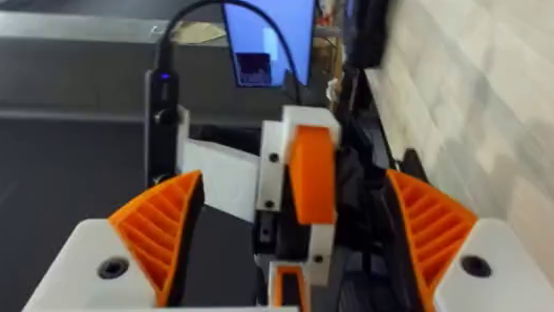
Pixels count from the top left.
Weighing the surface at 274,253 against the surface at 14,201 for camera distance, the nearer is the surface at 274,253.
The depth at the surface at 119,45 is 10.0ft.
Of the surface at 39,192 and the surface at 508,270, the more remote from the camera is the surface at 39,192.
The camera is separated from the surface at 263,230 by 1.1ft.
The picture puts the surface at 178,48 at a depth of 10.9ft.
